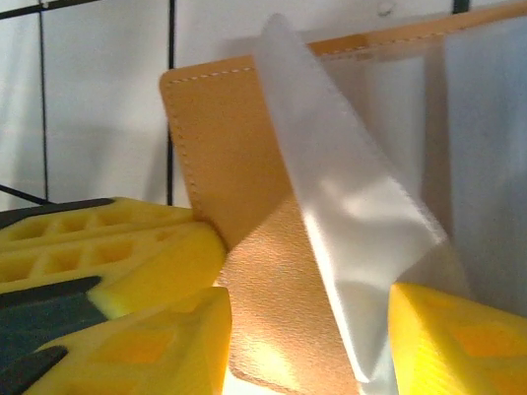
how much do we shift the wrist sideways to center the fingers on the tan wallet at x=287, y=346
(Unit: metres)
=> 0.006 m to the left
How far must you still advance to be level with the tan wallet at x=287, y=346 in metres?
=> 0.013 m
